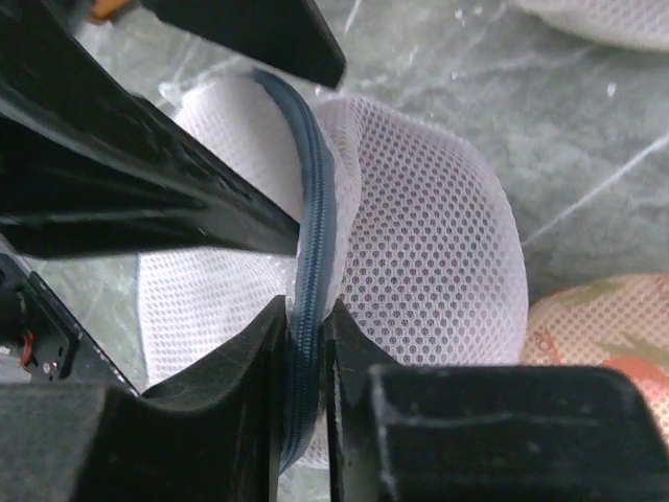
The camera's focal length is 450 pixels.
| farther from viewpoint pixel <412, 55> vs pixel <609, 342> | pixel <412, 55> |
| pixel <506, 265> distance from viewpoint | 17.1 cm |
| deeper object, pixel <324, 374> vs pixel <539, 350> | pixel <539, 350> |
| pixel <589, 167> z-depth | 22.4 cm |
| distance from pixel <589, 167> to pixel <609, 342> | 8.6 cm |
